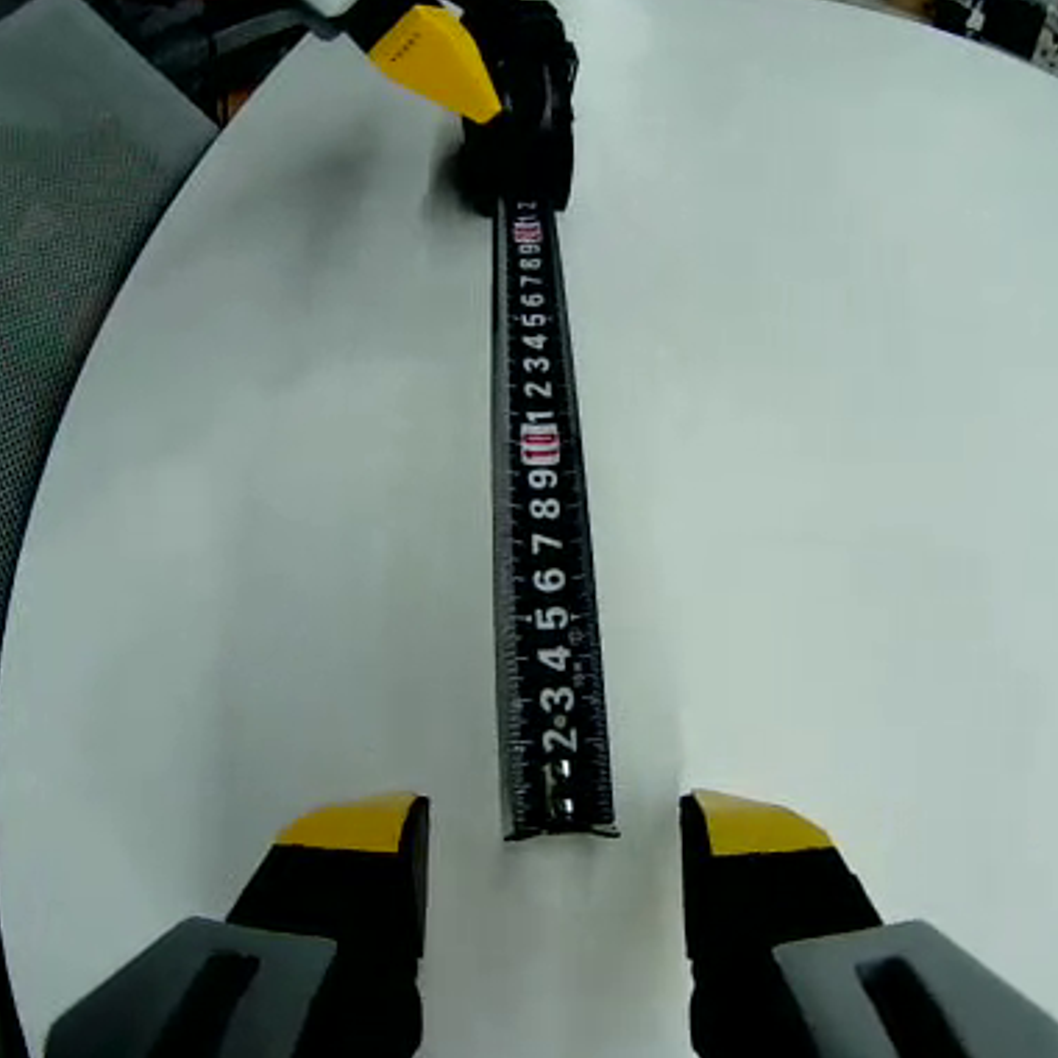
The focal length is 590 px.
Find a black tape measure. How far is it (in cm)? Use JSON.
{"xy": [549, 633], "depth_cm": 13.9}
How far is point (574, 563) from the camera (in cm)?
14.6
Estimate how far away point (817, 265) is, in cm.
20.8
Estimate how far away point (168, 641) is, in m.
0.164
